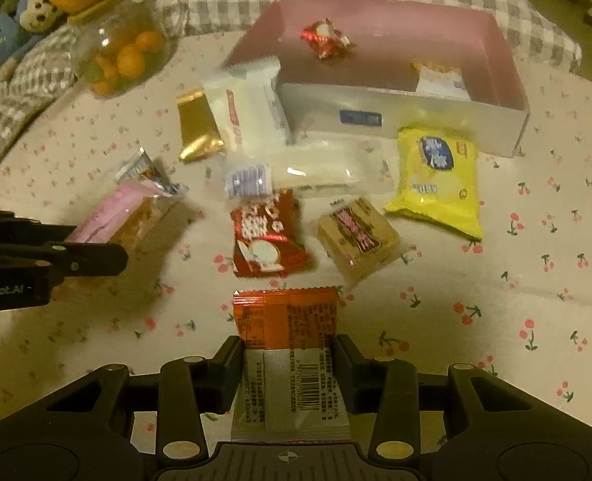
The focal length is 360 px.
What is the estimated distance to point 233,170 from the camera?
0.827 ft

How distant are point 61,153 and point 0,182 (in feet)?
0.361

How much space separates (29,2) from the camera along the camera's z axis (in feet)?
1.509

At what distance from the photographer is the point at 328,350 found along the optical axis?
0.135 m

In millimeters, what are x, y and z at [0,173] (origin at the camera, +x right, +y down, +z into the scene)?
(-398, -96, 365)

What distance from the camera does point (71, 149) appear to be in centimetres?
37.0

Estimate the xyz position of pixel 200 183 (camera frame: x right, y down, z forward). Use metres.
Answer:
(-0.078, -0.047, 0.287)

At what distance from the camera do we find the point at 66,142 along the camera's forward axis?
38.3cm

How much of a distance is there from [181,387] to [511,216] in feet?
0.770

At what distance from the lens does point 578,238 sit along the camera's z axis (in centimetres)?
20.3

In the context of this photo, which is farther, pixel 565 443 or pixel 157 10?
pixel 157 10

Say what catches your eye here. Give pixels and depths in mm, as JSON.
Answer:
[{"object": "red packet", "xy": [266, 236], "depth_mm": 204}, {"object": "orange packet", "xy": [286, 317], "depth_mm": 144}, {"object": "tan biscuit pack", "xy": [358, 231], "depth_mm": 208}]

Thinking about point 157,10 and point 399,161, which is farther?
point 157,10

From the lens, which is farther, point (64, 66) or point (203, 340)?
point (64, 66)

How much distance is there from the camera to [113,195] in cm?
20.9

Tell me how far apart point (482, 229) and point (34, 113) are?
56.1cm

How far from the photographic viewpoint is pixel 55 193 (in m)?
0.331

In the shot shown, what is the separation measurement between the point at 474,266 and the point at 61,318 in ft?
0.988
